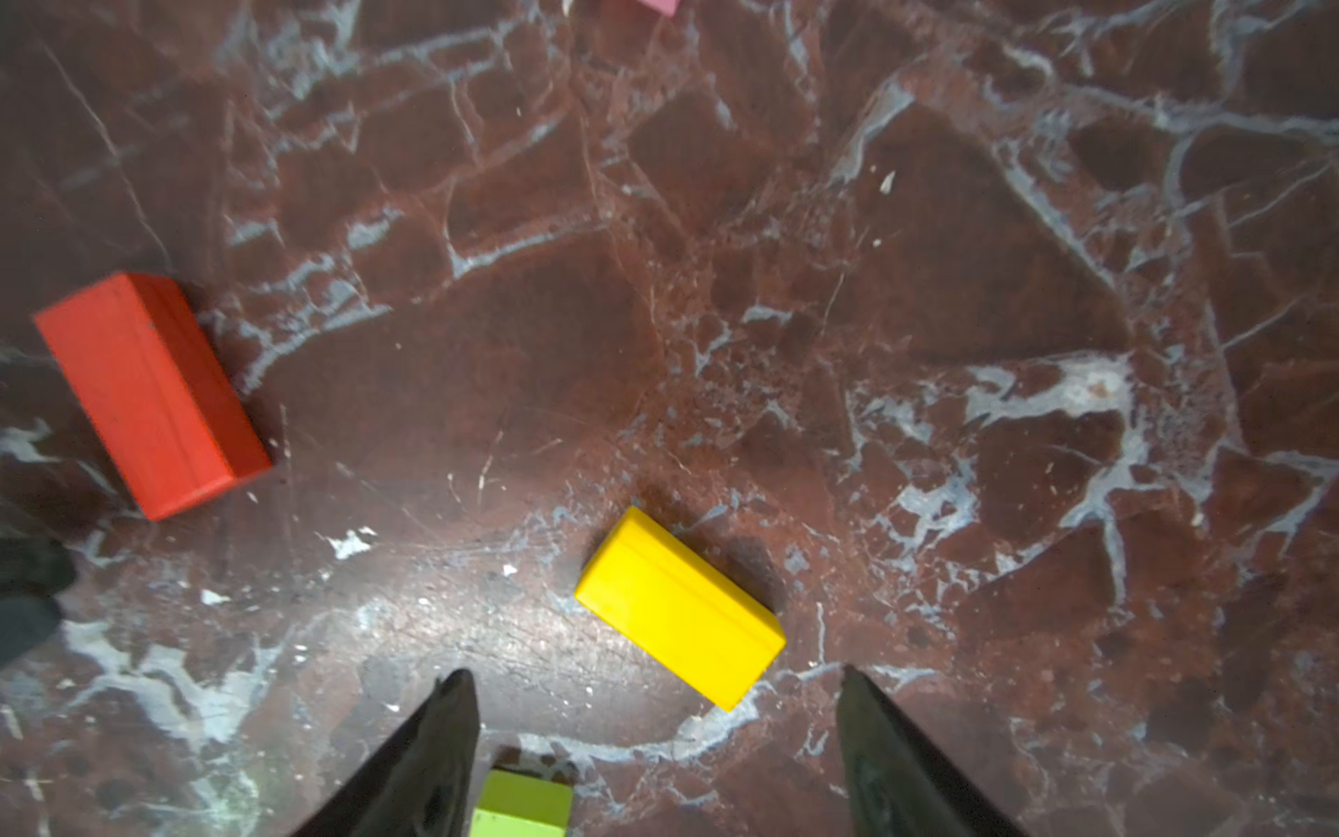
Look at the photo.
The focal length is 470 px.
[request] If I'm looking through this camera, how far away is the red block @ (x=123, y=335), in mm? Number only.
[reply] 130
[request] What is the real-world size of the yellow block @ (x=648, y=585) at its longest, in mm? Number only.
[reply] 61
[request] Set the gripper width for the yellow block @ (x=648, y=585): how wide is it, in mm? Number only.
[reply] 31
